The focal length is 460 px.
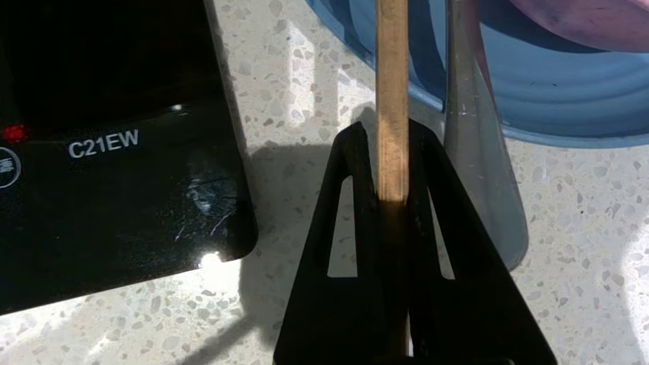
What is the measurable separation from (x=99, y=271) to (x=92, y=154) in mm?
37

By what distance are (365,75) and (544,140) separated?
6.0 centimetres

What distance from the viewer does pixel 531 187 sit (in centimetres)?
15.6

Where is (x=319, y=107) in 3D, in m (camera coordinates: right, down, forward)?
(-0.002, -0.025, 0.153)

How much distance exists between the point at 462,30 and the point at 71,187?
12.7 cm

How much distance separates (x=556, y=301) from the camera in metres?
0.159

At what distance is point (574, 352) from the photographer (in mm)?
160

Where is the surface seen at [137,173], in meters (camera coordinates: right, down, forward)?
(-0.059, -0.003, 0.146)

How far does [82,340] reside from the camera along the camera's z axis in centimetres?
15.5

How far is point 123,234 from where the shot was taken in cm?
14.7

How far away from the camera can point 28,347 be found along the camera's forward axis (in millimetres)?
155

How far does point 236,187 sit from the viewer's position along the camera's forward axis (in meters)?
0.148

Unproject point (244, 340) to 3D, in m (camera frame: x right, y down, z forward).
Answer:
(-0.027, 0.053, 0.157)

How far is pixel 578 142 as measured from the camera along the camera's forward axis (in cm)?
13.3

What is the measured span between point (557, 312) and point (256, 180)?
0.114 m

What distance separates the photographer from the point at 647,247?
15.9cm

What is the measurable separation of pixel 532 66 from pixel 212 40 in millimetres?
104

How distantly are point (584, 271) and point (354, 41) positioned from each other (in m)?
0.113
